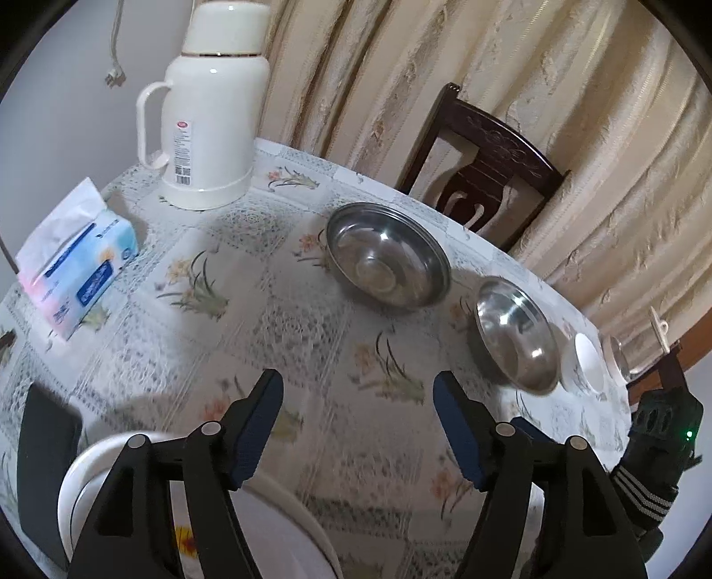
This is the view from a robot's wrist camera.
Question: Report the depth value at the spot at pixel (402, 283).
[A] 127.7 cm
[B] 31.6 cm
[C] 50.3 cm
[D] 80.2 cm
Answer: [B] 31.6 cm

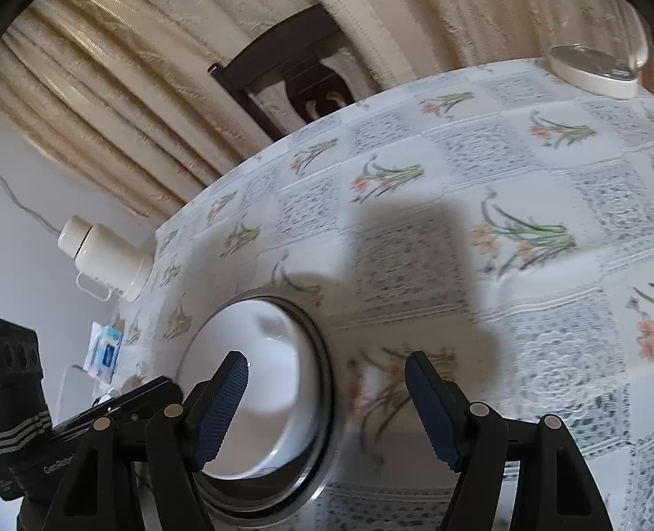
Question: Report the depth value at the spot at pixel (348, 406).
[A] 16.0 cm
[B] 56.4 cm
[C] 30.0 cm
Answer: [A] 16.0 cm

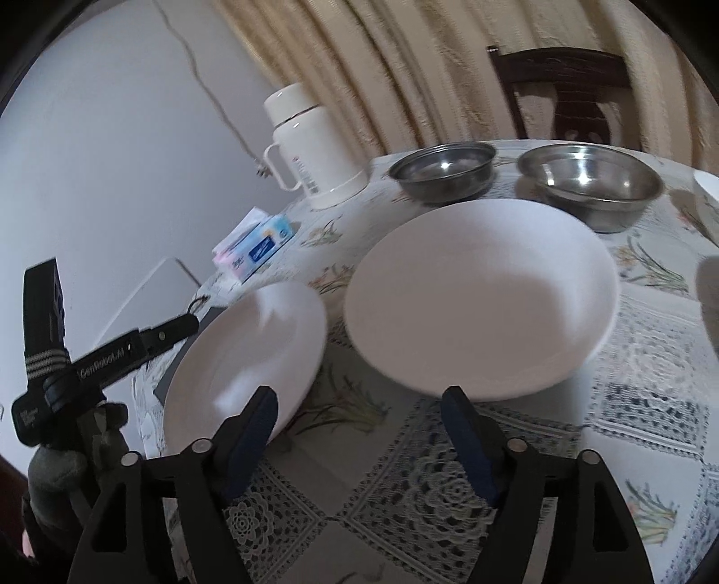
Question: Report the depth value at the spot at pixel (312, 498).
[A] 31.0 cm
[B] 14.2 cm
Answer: [B] 14.2 cm

